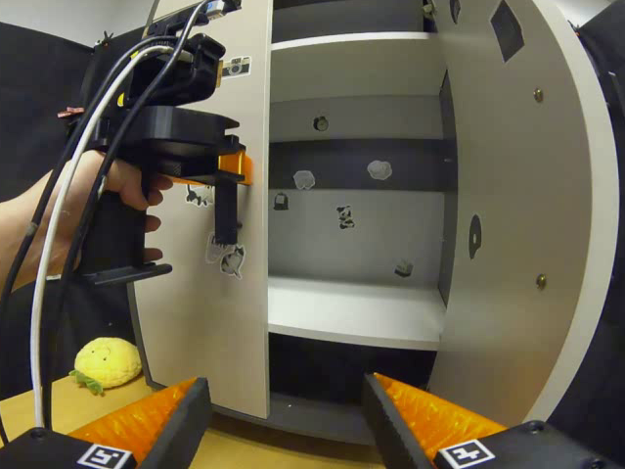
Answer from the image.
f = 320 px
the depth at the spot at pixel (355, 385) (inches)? 20.5 in
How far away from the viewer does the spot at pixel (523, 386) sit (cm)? 10.9 cm
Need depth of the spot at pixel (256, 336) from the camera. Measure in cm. 38.6 cm
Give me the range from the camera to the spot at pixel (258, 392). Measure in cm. 40.5 cm
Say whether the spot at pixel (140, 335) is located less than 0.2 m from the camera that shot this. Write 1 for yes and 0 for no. 0
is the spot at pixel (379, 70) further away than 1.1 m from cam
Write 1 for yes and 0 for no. 0
